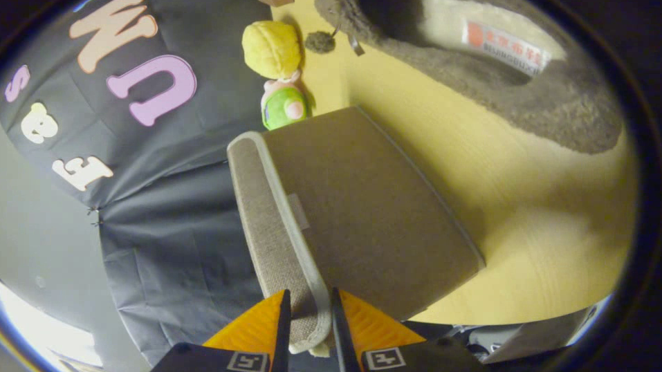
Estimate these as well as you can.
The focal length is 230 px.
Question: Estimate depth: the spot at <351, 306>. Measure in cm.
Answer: 10.6 cm.

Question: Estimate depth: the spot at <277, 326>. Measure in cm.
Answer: 8.7 cm.

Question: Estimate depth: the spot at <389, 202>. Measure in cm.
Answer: 18.1 cm.

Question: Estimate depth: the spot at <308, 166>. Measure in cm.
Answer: 19.9 cm.

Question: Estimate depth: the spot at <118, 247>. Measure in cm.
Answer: 74.1 cm.

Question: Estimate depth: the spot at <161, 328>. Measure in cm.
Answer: 58.9 cm.

